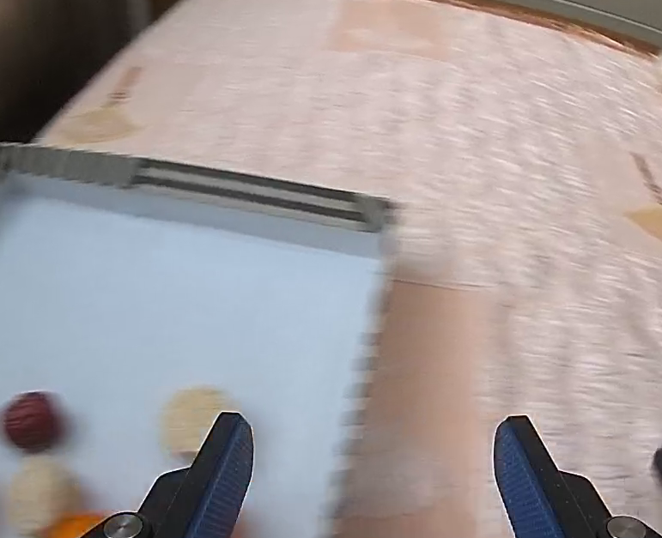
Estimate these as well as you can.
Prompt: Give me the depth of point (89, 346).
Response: about 8 inches

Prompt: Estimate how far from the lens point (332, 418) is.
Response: about 8 inches

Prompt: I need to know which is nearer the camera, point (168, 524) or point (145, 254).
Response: point (168, 524)

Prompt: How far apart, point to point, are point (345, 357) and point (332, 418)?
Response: about 1 inch

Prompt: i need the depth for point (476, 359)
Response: about 8 inches

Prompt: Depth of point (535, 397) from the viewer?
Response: about 8 inches

